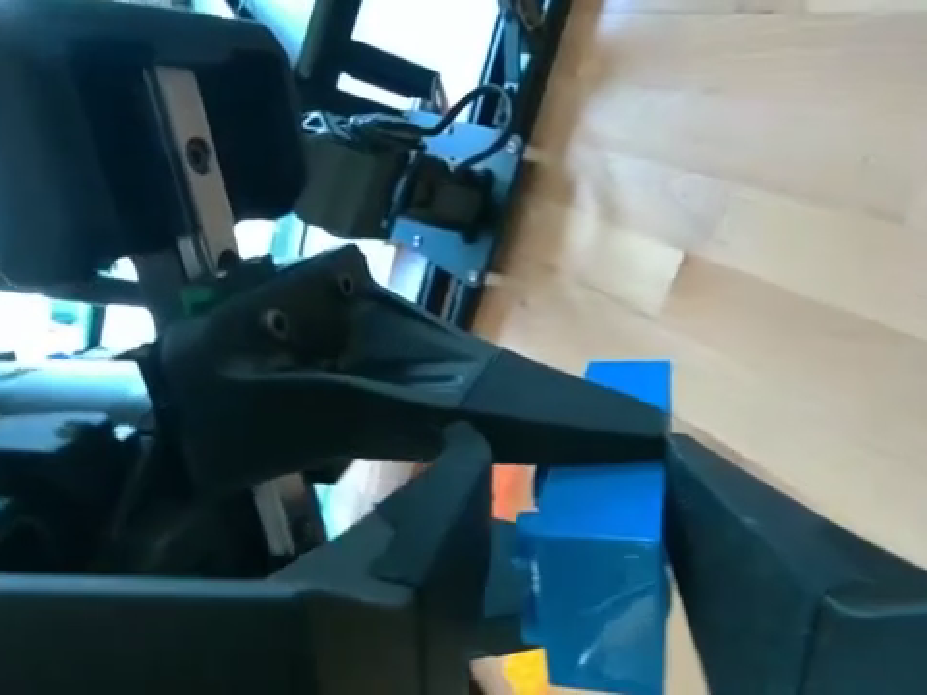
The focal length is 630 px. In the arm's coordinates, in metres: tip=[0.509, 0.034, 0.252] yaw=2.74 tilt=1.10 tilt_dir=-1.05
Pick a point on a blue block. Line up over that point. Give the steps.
Blue block: at (589, 533)
Going straight down, the gripper lands at: (578, 463)
Offset right in the image: about 0.010 m
Offset up in the image: about -0.011 m
Image right, in the arm's axes = (cos(yaw), sin(yaw)) = (cos(2.74), sin(2.74)) = (-0.920, 0.391)
Image up, in the arm's axes = (-sin(yaw), cos(yaw)) = (-0.391, -0.920)
Move = offset right * image right + offset up * image up = 0.010 * (-0.920, 0.391) + (-0.011) * (-0.391, -0.920) = (-0.005, 0.014) m
New position = tip + move = (0.509, 0.034) + (-0.005, 0.014) = (0.504, 0.048) m
Distance to move = sqrt((-0.005)^2 + 0.014^2) = 0.015 m
Lined up before moving (within 0.02 m)? 0.015 < 0.02, so yes
